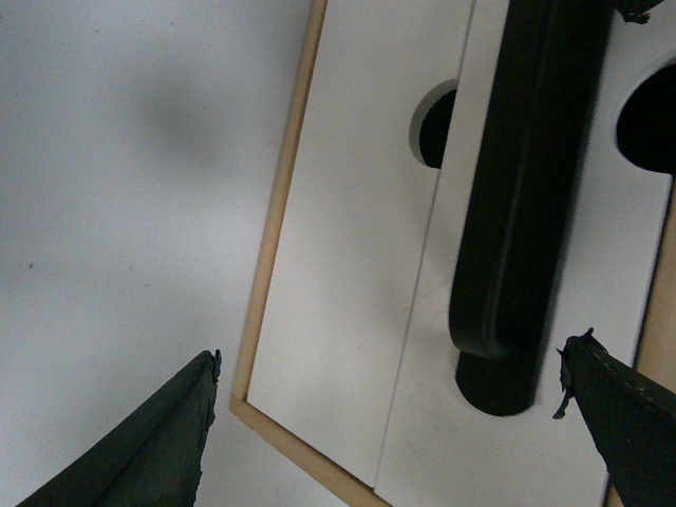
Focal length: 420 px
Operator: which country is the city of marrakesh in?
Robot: morocco
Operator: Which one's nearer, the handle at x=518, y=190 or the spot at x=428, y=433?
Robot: the handle
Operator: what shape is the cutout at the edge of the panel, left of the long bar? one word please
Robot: semicircle
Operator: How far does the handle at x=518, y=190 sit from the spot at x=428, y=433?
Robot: about 0.100 m
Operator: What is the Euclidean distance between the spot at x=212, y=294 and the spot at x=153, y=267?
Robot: about 0.040 m
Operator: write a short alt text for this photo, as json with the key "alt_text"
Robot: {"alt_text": "close-up of white panels with tan edging, dark rounded cutouts and a long black bar, with dark gripper fingers at the lower corners"}
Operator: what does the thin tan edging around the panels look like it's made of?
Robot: wood, by the look of it
